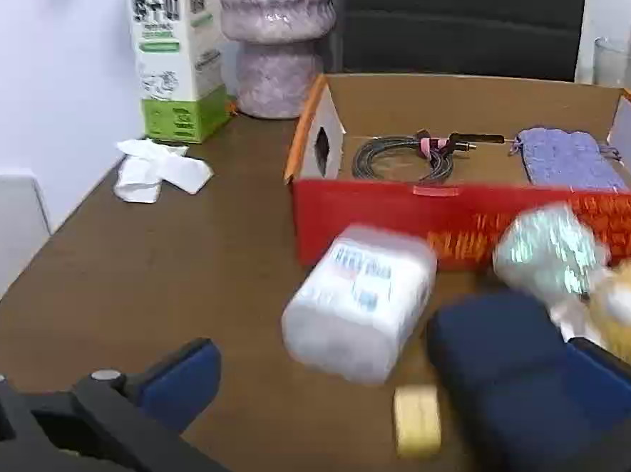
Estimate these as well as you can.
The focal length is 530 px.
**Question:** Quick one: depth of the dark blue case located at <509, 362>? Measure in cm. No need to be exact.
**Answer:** 26 cm.

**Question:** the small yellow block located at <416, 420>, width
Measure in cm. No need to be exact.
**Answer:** 2 cm.

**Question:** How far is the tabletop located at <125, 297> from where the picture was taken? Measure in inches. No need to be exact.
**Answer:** 13 in.

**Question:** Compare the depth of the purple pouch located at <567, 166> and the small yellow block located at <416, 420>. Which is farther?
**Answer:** The purple pouch.

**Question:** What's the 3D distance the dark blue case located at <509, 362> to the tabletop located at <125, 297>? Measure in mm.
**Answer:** 252 mm.

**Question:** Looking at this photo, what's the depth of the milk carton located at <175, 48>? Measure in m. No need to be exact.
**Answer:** 0.48 m.

